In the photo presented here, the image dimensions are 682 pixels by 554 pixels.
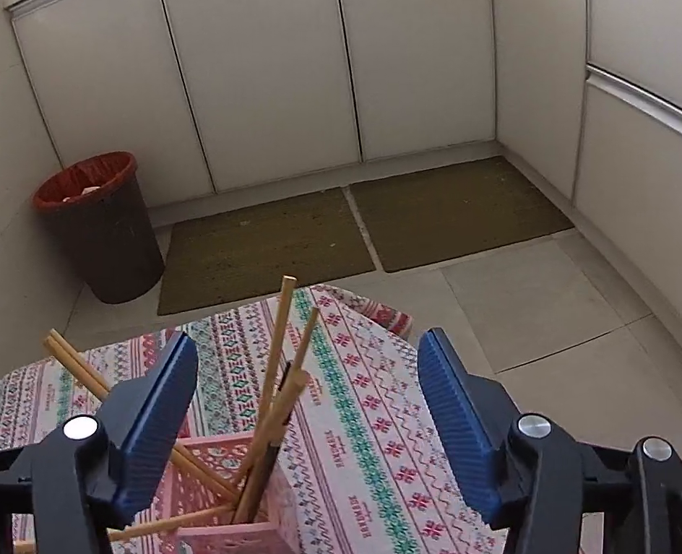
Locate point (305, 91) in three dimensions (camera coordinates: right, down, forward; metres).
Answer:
(-0.084, -0.450, 1.017)

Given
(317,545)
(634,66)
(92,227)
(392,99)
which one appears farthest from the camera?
(392,99)

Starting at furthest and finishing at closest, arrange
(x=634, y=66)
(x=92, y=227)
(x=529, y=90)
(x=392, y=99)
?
(x=392, y=99)
(x=529, y=90)
(x=92, y=227)
(x=634, y=66)

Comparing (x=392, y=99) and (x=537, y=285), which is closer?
(x=537, y=285)

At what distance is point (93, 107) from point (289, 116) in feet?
1.65

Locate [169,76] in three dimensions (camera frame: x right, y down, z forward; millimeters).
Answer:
(-404, -469, 922)

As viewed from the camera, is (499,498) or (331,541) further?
(331,541)

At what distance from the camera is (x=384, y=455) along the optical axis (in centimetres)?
37.2

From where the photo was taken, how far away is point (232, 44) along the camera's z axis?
0.91 meters

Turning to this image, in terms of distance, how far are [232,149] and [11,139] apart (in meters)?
0.56

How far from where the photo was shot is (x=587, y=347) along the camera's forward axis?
72.1cm

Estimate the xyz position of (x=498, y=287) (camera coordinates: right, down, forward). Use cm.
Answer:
(32.2, 2.5, 87.7)

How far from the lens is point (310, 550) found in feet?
1.02

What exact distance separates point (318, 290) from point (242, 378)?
146mm

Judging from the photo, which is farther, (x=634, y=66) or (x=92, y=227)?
(x=92, y=227)

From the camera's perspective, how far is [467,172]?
1.21 m

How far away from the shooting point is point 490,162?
1.24 metres

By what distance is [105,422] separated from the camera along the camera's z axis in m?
0.08

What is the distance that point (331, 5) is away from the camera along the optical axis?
888 mm

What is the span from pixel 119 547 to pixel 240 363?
0.765 ft

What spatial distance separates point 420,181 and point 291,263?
1.496 ft

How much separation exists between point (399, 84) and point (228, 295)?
26.18 inches

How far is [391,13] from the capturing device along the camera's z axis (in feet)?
3.03
